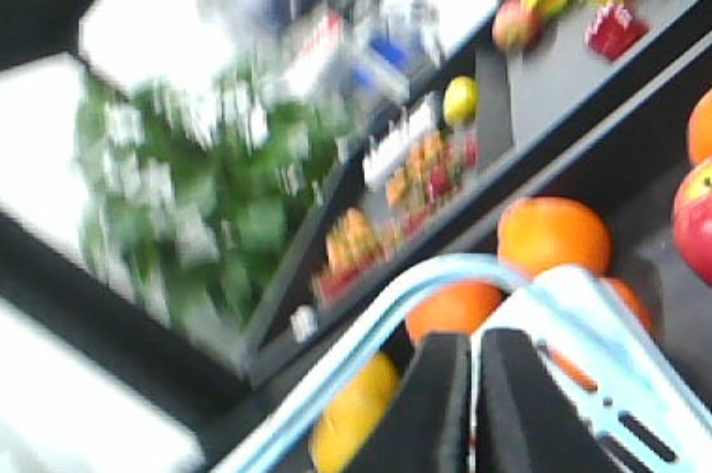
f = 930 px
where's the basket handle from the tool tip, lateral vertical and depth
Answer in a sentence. Shift 81 mm left, 156 mm down and 180 mm forward.
